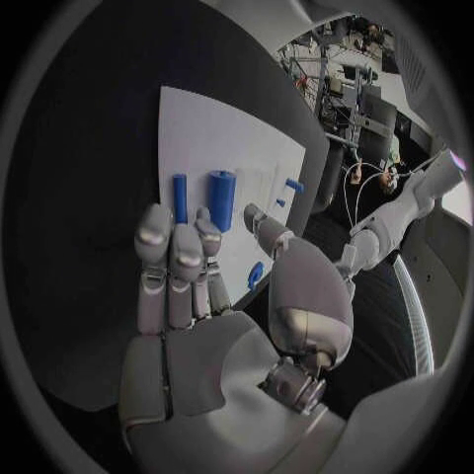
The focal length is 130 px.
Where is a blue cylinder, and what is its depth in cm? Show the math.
Location: (222, 183)
Opposite edges: (209, 201), (232, 201)
Apparent span = 232 − 209 = 23 px
True span ≈ 2.7 cm
Depth = focal length × true span ÷ apparent span = 130 × 2.7 ÷ 23 = 15.3 cm
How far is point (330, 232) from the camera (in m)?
2.038
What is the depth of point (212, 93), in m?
0.113
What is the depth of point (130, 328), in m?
0.161
